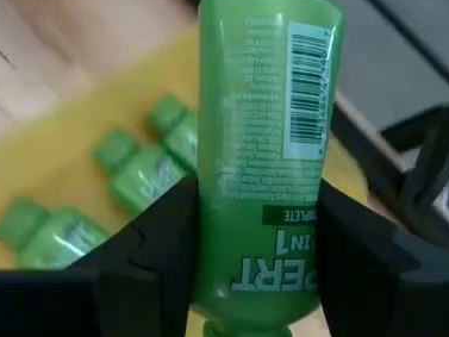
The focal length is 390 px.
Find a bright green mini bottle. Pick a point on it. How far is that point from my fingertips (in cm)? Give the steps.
Where the fingertips would meet: at (251, 194), depth ≈ 10.9 cm
Bright green mini bottle: at (144, 170), depth ≈ 20.4 cm
Forward = object depth - fingertip depth = 20.4 - 10.9 = 9.5 cm
Right of the fingertips ≈ -4.7 cm
Down from the fingertips ≈ 0.4 cm
Distance = √(forward² + right² + down²) = √(9.5² + (-4.7)² + 0.4²) = 10.6 cm
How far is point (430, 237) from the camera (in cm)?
26.4
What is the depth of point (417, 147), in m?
0.303
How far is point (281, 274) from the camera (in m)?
0.084
